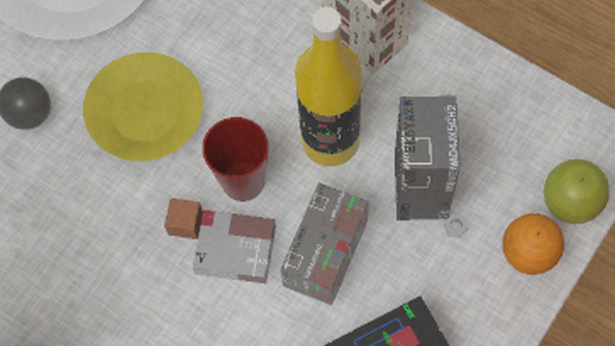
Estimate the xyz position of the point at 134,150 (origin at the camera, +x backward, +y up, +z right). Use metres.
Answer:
(-1.455, 0.029, -0.220)

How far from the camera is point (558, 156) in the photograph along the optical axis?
144.5cm

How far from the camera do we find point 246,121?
136.2 cm

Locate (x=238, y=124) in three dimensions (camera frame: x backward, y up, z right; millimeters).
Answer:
(-1373, 58, -83)

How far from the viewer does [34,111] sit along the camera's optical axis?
4.712 feet

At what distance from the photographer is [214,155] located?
139.3cm

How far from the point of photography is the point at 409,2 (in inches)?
55.46

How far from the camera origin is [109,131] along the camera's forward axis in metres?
1.469

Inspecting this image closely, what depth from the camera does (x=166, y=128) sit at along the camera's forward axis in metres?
1.475

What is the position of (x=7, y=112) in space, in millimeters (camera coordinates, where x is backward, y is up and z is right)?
(-1434, 74, -374)

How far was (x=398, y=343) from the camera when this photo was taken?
128.6 cm

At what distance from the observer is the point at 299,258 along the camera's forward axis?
4.360 ft
